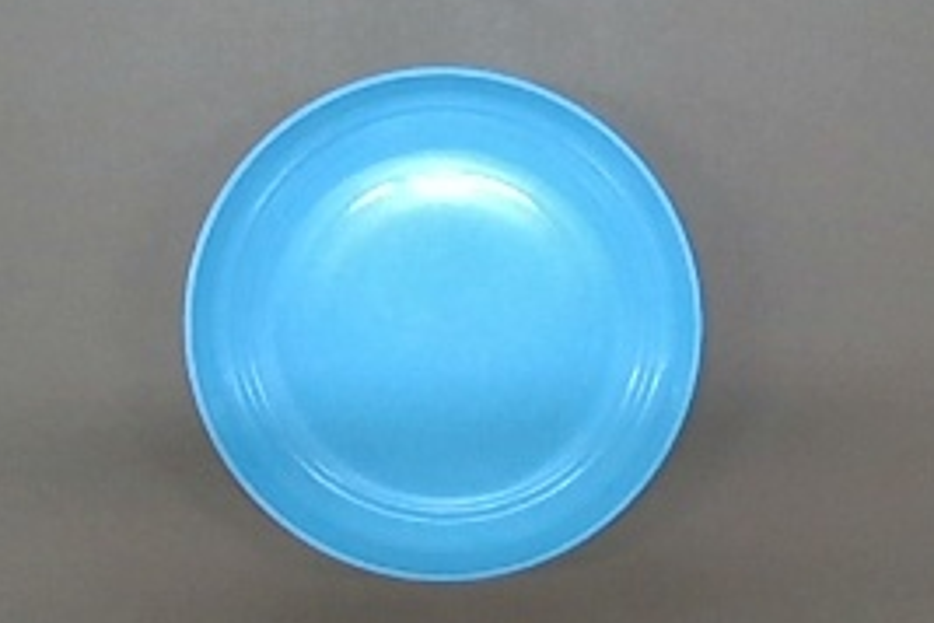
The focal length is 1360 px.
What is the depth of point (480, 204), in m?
0.531
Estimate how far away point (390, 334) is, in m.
0.538
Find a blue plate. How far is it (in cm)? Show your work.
Location: (442, 274)
Edge pixels: (261, 144), (622, 505)
Apparent span = √((622 − 261)² + (505 − 144)²) = 511 px
Real span ≈ 19.7 cm
Depth = focal length × real span ÷ apparent span = 1360 × 19.7 ÷ 511 = 52.4 cm
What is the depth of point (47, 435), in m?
0.549
